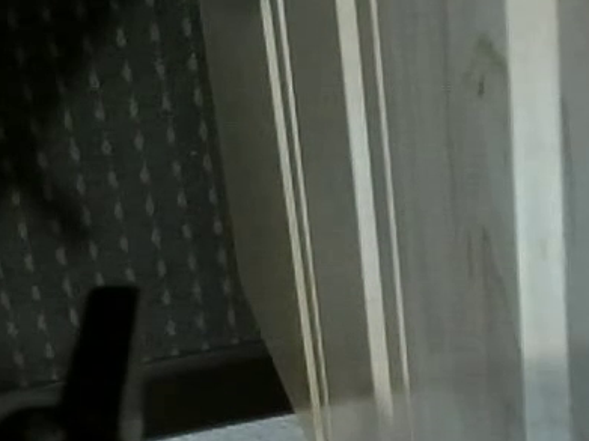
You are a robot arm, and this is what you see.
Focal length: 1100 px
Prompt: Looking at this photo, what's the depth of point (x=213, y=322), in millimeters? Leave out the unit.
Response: 927

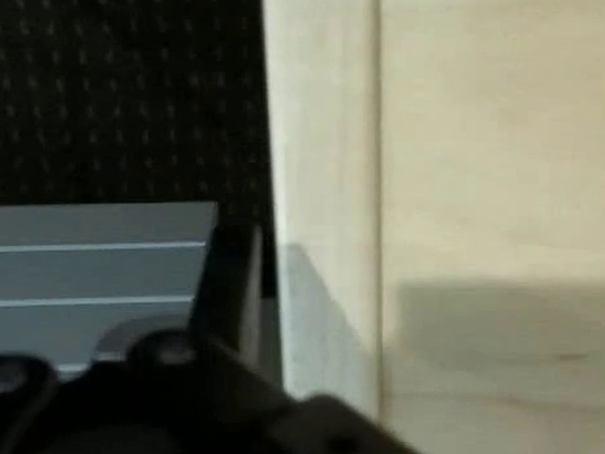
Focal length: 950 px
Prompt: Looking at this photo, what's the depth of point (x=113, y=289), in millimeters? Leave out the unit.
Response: 663

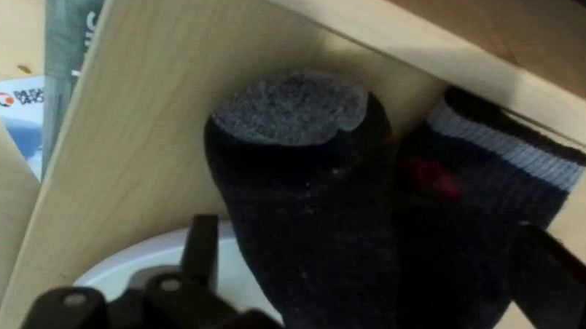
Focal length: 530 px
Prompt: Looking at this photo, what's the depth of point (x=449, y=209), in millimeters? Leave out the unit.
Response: 240

